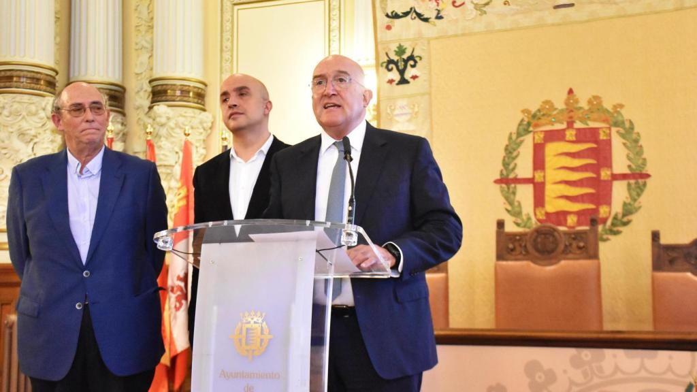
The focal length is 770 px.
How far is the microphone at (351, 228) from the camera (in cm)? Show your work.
Edge pixels: (349, 140), (348, 247)
Real size parallel to the image plane ≈ 29.7 cm
Apparent size = √((349 - 348)² + (247 - 140)²) = 107 px
Depth = focal length · real size / apparent size = 770 · 29.7 / 107 = 213.7 cm
